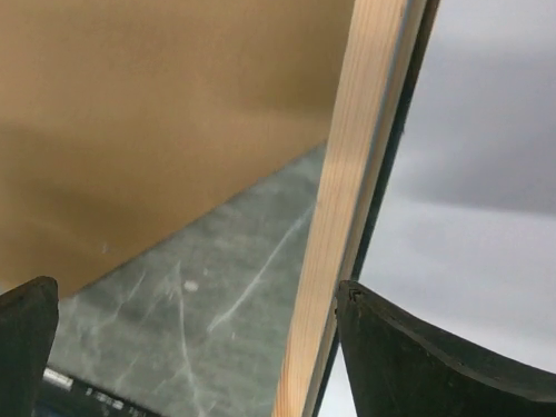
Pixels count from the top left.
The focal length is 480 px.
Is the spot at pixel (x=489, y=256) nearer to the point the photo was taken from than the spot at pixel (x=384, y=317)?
Nope
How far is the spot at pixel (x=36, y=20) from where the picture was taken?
8.1 in
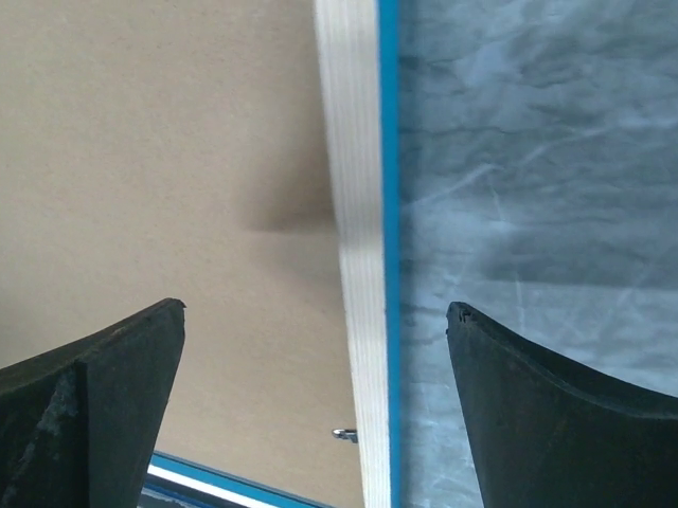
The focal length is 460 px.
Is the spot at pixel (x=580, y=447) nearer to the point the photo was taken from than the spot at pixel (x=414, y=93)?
Yep
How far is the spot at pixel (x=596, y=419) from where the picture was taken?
2.6 in
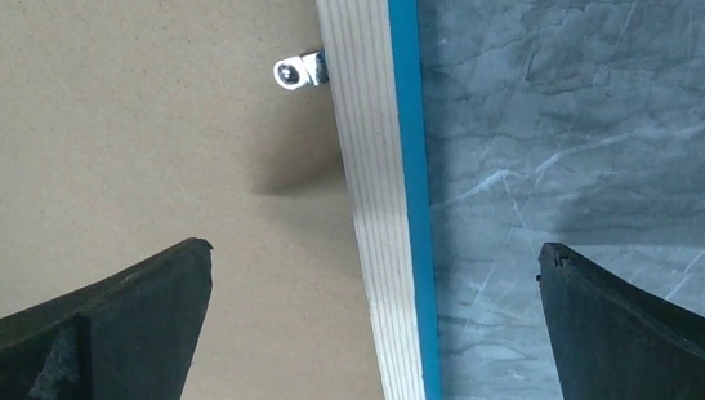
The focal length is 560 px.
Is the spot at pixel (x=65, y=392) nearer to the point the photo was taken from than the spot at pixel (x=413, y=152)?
Yep
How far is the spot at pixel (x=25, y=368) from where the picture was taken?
3.1 in
